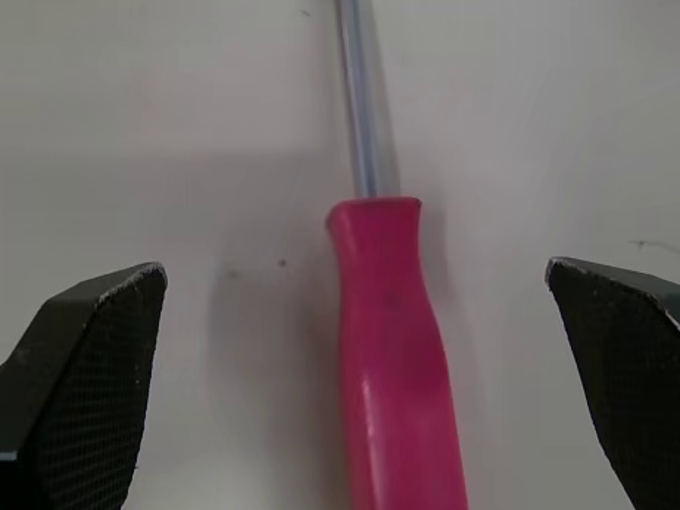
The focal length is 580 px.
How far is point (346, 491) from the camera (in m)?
0.116
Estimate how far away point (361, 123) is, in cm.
13.3
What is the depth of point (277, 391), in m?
0.118
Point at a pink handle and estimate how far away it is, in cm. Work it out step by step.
Location: (405, 469)
Endpoints: (343, 402), (449, 388)
Apparent span = √((449 - 343)² + (402 - 388)²) = 107 px
Real span ≈ 2.0 cm
Distance = focal length · real span / apparent span = 580 · 2.0 / 107 = 10.8 cm
